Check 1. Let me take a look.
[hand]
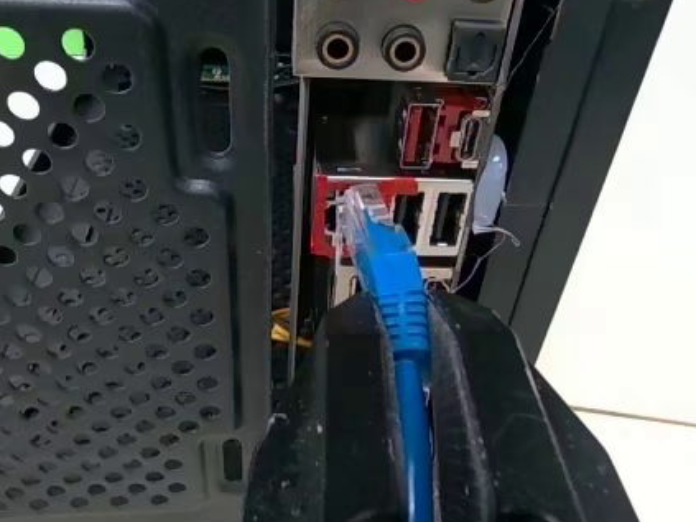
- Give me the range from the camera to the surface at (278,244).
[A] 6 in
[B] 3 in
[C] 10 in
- A
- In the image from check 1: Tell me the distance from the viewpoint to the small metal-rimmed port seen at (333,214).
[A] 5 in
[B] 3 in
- A
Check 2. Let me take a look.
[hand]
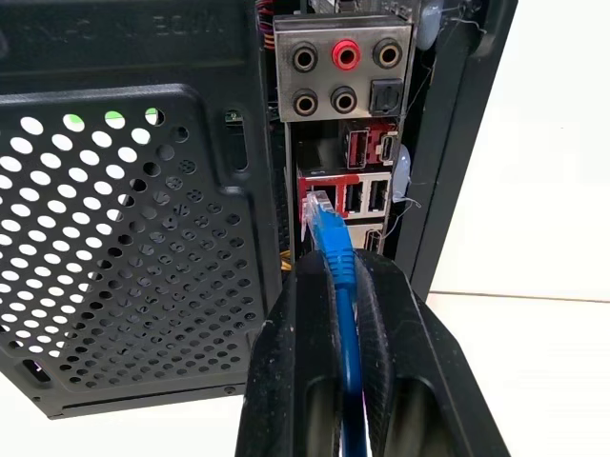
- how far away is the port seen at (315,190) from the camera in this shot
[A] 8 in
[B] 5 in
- B
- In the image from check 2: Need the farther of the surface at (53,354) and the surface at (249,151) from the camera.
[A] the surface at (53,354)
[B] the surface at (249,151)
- A
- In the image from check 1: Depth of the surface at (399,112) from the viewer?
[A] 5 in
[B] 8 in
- A
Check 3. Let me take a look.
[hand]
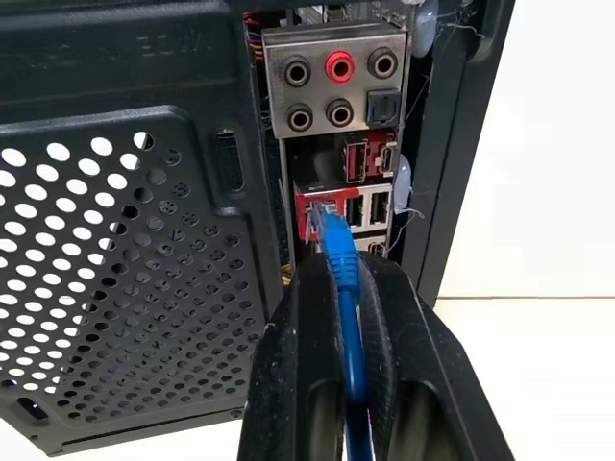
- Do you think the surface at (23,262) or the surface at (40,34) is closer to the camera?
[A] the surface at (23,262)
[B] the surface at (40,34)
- B
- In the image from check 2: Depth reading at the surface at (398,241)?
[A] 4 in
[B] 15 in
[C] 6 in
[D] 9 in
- C
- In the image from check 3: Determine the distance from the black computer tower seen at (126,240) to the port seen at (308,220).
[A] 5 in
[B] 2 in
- B
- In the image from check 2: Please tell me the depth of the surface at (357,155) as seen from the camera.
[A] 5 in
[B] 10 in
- A
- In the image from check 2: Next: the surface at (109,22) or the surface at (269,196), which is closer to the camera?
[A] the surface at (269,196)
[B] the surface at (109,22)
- B
